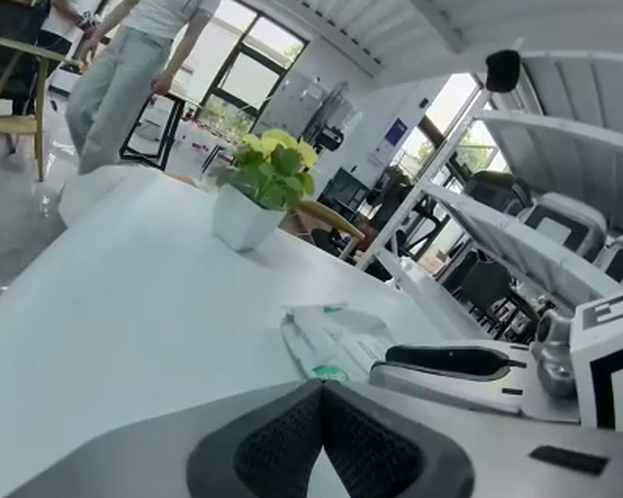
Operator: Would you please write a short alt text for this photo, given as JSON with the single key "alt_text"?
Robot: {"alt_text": "A tilted wrist-camera view of a white table with a leafy potted plant and a soft packet, with a person standing in the background."}
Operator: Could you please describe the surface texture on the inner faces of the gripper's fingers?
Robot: The inner faces of the dark fingers have a fine, grid-like texture.
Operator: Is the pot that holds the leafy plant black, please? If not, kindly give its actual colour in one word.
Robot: White
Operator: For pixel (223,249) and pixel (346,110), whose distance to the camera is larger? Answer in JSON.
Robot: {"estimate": "pixel (346,110)"}
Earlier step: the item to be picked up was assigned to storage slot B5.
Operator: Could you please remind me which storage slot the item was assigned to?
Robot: The item was assigned to storage slot B5.
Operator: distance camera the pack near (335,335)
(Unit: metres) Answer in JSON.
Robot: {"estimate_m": 0.20}
